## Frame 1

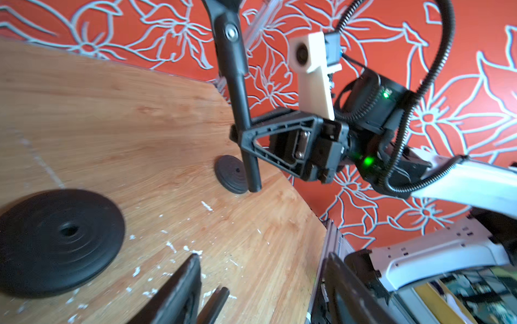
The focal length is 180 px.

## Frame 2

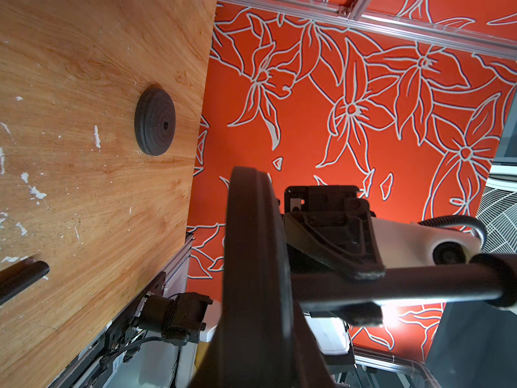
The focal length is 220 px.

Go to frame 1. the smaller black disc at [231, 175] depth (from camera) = 18.4 inches
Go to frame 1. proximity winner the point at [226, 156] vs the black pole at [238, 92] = the black pole at [238, 92]
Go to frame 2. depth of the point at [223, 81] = 27.5 inches
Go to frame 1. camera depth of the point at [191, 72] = 27.5 inches
